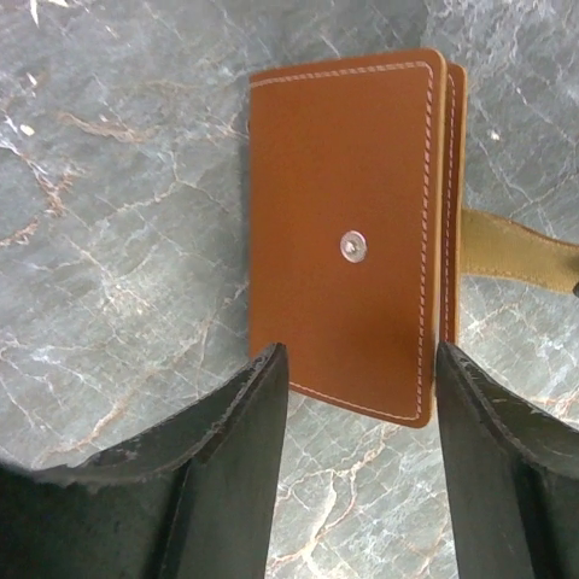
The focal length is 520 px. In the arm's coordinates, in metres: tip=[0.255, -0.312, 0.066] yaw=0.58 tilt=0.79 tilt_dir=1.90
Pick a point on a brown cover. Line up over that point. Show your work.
Brown cover: pixel (357, 120)
Where the gripper would land: (357, 352)
Error right in the picture ≈ 0.000 m
Error up in the picture ≈ 0.066 m
Picture right, in the arm's axes = (cos(yaw), sin(yaw)) = (cos(0.58), sin(0.58)) = (0.836, 0.548)
Picture up, in the arm's axes = (-sin(yaw), cos(yaw)) = (-0.548, 0.836)
Move = error right * picture right + error up * picture up = 0.000 * (0.836, 0.548) + 0.066 * (-0.548, 0.836) = (-0.036, 0.055) m
New position = tip + move = (0.255, -0.312) + (-0.036, 0.055) = (0.219, -0.257) m
Distance to move = sqrt((-0.036)^2 + 0.055^2) = 0.066 m
Already lined up (within 0.02 m)? 0.066 >= 0.02, so no
